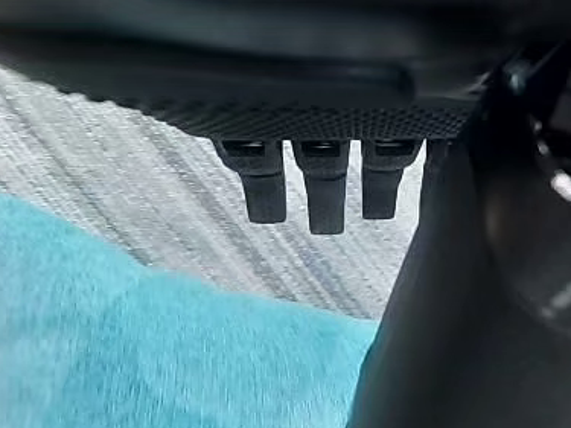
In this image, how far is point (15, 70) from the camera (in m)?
0.067

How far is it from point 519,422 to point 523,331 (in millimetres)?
16

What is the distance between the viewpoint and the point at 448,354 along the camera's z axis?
0.225 ft

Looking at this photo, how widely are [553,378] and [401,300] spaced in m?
0.027

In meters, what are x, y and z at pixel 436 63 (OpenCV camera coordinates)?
(0.019, -0.019, 0.056)

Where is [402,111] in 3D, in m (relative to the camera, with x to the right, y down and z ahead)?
(0.020, -0.017, 0.076)

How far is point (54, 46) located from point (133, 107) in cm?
1.4

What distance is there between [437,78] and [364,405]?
0.063 m

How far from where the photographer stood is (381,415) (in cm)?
8.4

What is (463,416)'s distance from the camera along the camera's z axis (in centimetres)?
6.9

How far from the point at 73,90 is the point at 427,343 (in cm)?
6.3

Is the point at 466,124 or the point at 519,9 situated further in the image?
the point at 466,124

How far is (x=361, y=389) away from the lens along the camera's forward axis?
9.3 cm

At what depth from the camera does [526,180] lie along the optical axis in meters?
0.056

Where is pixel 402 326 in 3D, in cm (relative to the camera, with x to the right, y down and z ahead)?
(2.0, 1.9, 7.8)

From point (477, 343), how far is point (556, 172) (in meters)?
0.027

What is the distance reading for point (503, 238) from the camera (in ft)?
0.190

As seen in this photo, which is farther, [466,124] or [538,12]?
[466,124]

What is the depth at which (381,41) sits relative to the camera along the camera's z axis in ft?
0.177

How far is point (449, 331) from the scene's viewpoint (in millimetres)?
68
